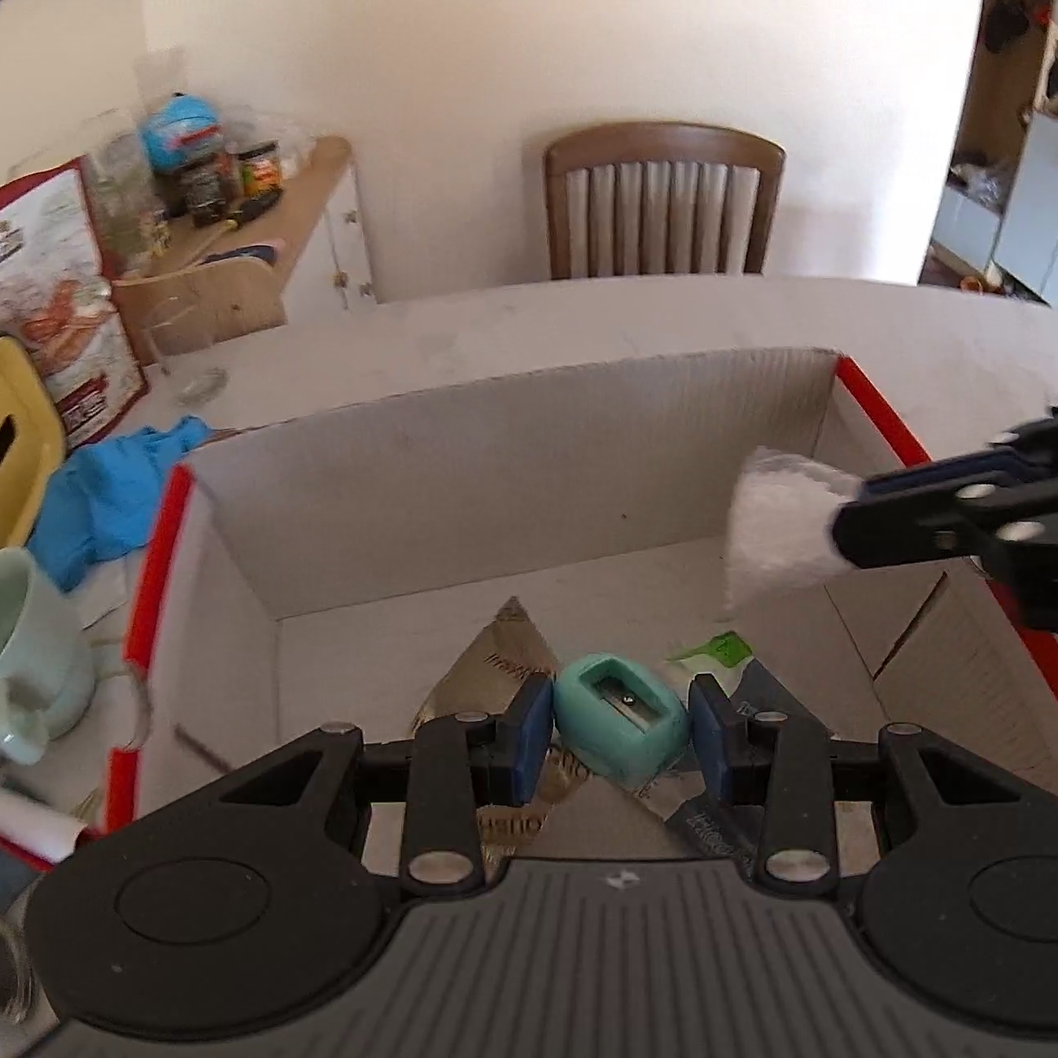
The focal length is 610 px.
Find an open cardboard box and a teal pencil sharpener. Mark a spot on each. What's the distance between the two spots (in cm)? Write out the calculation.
Open cardboard box: pixel (496, 456), depth ~ 24.5 cm
Teal pencil sharpener: pixel (622, 720), depth ~ 13.7 cm
Difference in the image plane ~ 9.2 cm
Depth difference = 24.5 - 13.7 = 10.8 cm
Distance = sqrt(difference in the image plane**2 + depth difference**2) = sqrt(9.2**2 + 10.8**2) = 14.2 cm
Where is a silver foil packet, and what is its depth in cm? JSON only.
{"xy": [504, 659], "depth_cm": 20.7}
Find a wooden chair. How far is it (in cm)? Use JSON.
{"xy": [663, 203], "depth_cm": 103.8}
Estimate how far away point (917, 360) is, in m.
0.458
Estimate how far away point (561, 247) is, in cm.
100.2
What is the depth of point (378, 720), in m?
0.245
